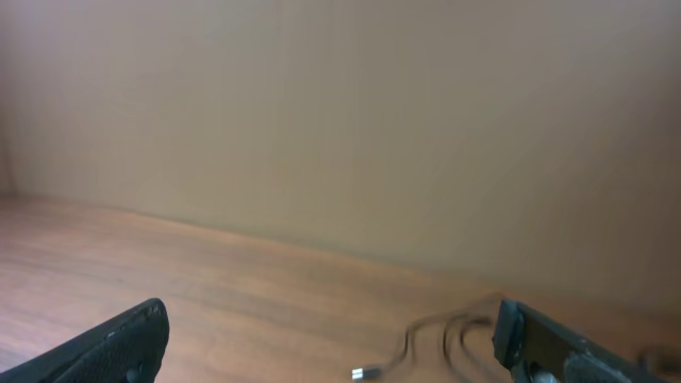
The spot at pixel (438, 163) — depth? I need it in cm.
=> 59.3 cm.
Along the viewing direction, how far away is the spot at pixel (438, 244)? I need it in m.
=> 0.630 m.
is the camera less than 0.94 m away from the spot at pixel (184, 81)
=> Yes.
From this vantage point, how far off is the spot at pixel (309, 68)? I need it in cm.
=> 61.3 cm.
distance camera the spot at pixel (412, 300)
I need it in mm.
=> 543 mm.
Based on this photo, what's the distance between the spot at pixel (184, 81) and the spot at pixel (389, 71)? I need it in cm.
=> 41.0 cm.
